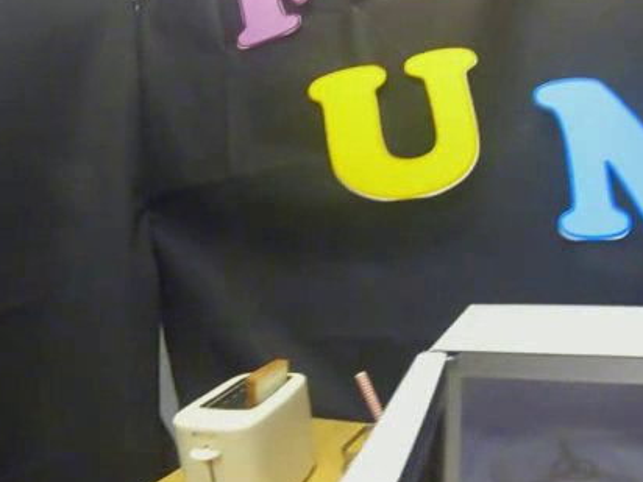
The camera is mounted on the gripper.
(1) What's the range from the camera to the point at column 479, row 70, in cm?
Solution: 82.0 cm
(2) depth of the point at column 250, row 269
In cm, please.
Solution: 104.0 cm
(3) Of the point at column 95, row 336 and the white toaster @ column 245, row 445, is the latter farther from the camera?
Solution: no
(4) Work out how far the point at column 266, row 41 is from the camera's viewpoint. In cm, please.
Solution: 103.6 cm
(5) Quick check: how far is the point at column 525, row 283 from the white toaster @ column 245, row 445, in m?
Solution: 0.527 m
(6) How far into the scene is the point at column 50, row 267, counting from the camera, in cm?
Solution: 90.8 cm
